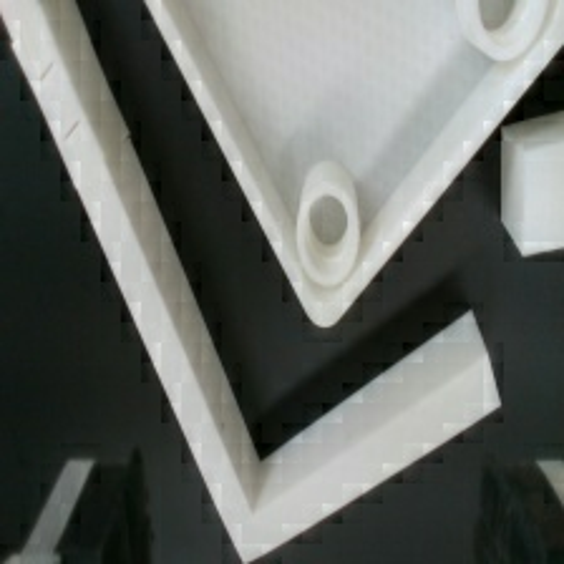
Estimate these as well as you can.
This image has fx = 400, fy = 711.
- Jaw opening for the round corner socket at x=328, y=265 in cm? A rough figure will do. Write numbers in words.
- three centimetres
